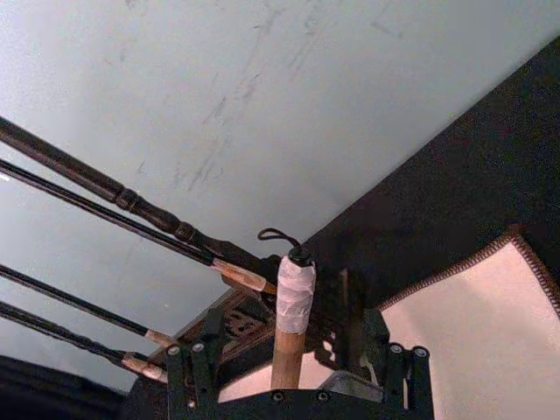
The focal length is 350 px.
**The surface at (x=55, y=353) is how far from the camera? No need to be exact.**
The camera is 83 cm from the surface at (x=55, y=353).

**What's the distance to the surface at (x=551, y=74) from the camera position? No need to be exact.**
Close to 25 cm.

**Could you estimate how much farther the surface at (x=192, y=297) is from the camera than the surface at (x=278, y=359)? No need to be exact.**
It's 43 cm farther away.

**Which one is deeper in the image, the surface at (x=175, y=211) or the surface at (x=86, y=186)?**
I think the surface at (x=175, y=211).

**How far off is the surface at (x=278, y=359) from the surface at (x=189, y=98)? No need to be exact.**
~27 cm

